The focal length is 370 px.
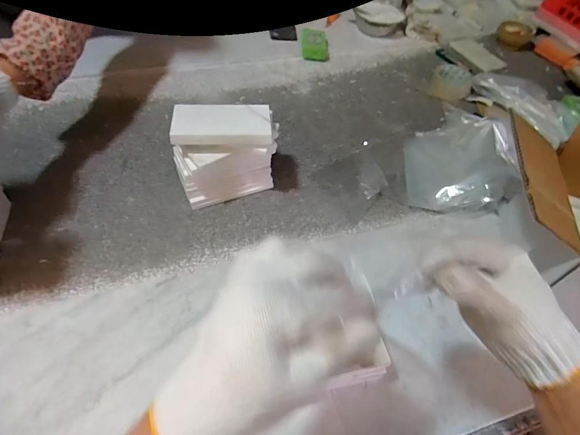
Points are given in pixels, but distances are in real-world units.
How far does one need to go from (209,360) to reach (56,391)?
0.346 metres

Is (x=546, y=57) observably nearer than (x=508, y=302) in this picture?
No

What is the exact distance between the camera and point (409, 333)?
514 millimetres

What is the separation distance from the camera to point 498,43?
1.152 meters

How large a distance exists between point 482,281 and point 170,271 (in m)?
0.432

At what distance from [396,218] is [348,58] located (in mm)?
563

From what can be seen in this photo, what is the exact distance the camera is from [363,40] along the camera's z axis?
1087mm

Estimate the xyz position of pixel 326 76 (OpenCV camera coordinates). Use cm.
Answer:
(9.3, -36.2, 94.6)

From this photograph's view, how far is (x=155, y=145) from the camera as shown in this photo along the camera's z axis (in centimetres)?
73.6

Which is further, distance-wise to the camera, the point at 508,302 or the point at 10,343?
the point at 10,343

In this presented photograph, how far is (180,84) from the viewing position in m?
0.876

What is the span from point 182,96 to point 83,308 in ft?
1.749

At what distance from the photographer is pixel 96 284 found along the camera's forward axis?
53.0 cm

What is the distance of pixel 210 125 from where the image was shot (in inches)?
22.53

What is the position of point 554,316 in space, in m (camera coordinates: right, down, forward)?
(0.193, 0.072, 0.269)

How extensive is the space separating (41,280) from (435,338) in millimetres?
563

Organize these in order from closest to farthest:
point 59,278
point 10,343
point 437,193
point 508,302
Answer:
point 508,302 → point 10,343 → point 59,278 → point 437,193

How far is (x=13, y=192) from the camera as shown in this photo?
63.2cm

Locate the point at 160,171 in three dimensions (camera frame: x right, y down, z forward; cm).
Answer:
(-24.2, -8.7, 69.3)

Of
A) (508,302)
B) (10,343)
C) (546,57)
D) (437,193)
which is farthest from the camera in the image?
(546,57)

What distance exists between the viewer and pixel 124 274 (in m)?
0.544

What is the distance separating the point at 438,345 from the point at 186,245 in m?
0.398

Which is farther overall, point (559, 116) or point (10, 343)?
point (559, 116)
